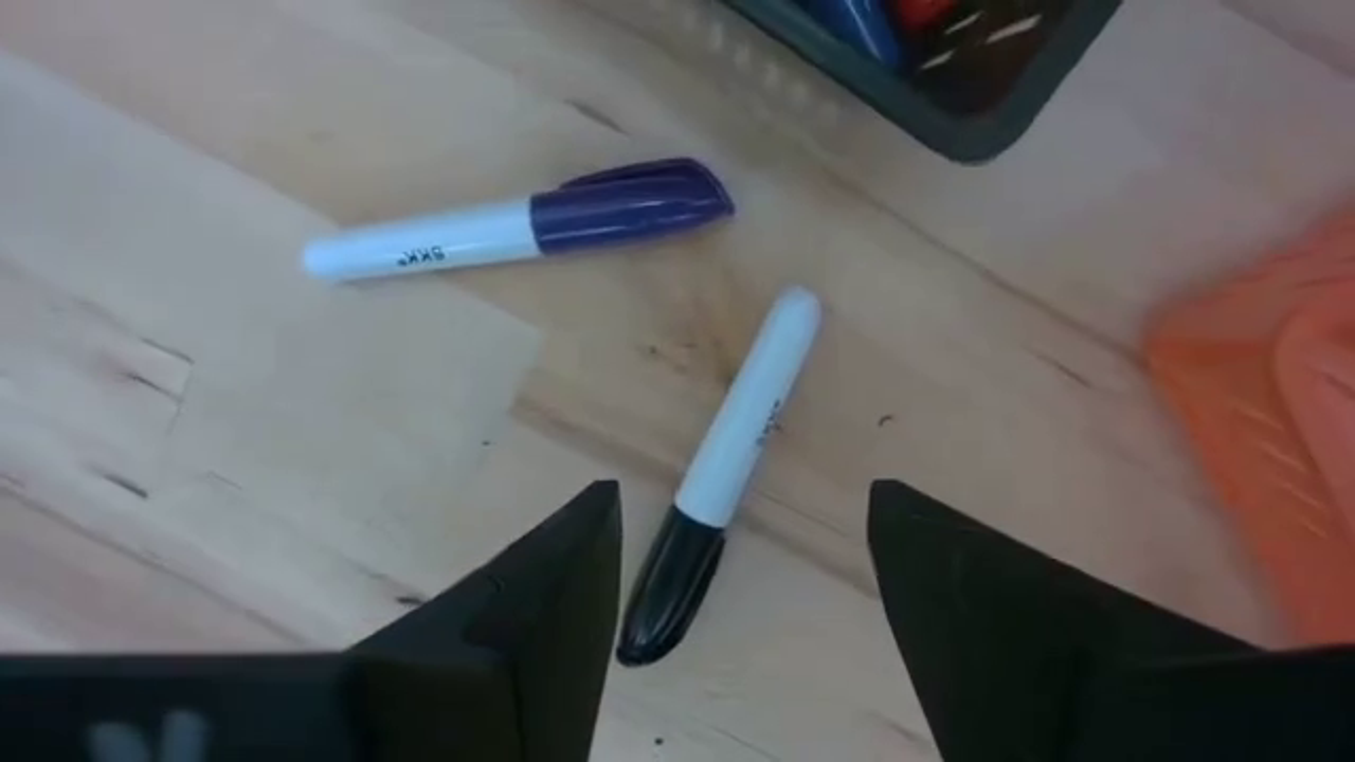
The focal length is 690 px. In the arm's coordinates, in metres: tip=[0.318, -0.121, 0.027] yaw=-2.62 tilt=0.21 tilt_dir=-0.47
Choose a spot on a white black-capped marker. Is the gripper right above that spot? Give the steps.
White black-capped marker: at (723, 466)
Spot straight below the gripper: (750, 449)
Error right in the image ≈ -0.006 m
Error up in the image ≈ -0.004 m
Image right, in the arm's axes = (cos(yaw), sin(yaw)) = (cos(-2.62), sin(-2.62)) = (-0.867, -0.498)
Image up, in the arm's axes = (-sin(yaw), cos(yaw)) = (0.498, -0.867)
Move = error right * image right + error up * image up = -0.006 * (-0.867, -0.498) + (-0.004) * (0.498, -0.867) = (0.003, 0.006) m
Target = tip + move = (0.318, -0.121) + (0.003, 0.006) = (0.321, -0.115) m
Length of the move = sqrt(0.003^2 + 0.006^2) = 0.007 m
Lined up (within 0.02 m)? 0.007 < 0.02, so yes
